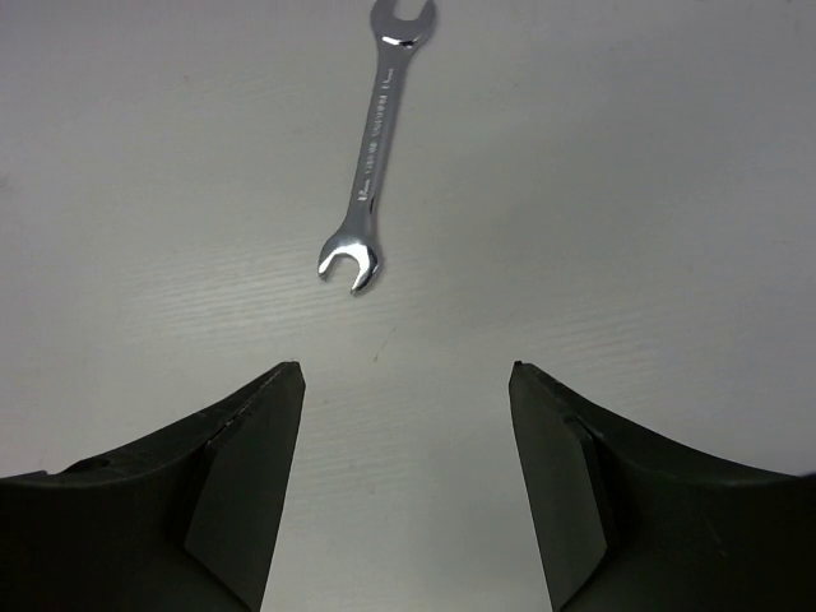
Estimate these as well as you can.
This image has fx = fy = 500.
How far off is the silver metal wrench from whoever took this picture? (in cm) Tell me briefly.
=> 29.3 centimetres from the camera.
